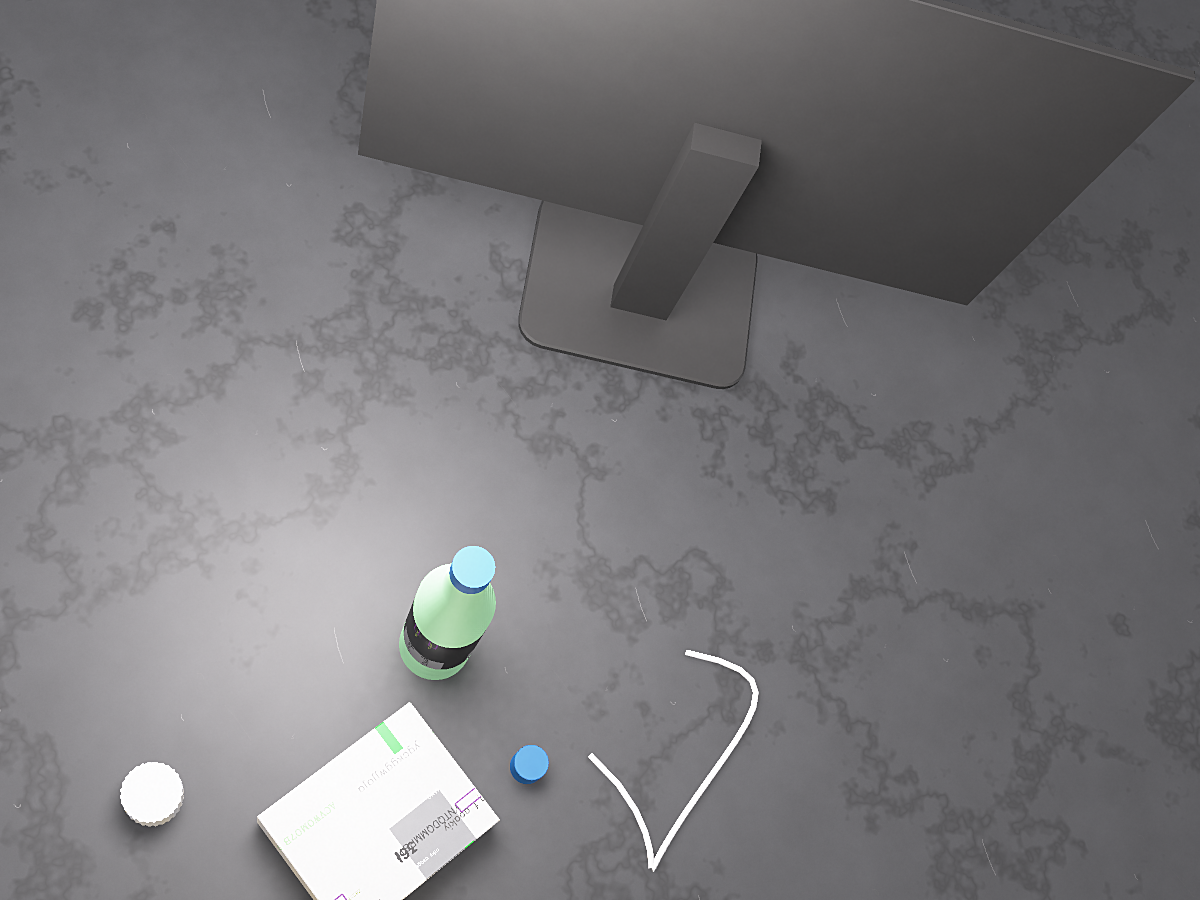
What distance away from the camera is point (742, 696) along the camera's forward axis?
4.055ft

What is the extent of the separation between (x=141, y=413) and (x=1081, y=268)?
951 mm

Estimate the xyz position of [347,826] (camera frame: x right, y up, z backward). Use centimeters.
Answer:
(-19.4, -28.9, -108.9)

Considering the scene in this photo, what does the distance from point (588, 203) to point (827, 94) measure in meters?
0.256

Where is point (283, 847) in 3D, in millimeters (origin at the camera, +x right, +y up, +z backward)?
(-239, -300, -1073)

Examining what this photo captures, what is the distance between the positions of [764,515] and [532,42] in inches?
19.19

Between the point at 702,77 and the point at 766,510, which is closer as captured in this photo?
the point at 702,77

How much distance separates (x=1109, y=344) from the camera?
1461mm

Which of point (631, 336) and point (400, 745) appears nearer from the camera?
point (400, 745)

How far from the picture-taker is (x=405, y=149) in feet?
3.907

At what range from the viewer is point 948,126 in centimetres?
106.3

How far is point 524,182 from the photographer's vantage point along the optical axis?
47.67 inches

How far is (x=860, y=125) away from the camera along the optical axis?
1.076 metres

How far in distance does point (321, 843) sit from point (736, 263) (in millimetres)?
665

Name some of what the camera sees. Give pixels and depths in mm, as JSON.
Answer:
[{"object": "cylinder", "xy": [529, 764], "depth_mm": 1150}]

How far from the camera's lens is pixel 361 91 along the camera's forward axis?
137.0 cm

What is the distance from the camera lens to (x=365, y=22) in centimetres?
140.0

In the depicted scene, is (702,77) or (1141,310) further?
(1141,310)
